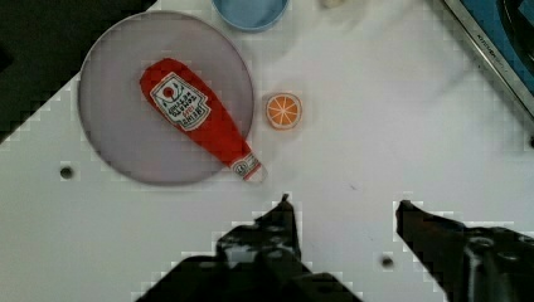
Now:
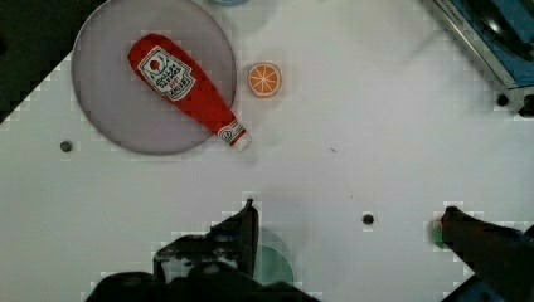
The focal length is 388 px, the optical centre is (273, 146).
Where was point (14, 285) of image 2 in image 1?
out of view
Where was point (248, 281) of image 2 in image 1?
on the gripper
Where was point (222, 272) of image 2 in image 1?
on the gripper
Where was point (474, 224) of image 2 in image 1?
on the gripper
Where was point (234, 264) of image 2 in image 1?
on the gripper
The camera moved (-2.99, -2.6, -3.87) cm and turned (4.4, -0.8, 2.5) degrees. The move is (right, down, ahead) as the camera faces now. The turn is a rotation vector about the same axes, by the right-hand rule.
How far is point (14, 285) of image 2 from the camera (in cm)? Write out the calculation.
In image 1: out of view, so can't triangulate
Estimated depth ≈ 57.6 cm
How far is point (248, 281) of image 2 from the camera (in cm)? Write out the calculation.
In image 1: it moves with the camera, so can't triangulate
Estimated depth ≈ 9.8 cm
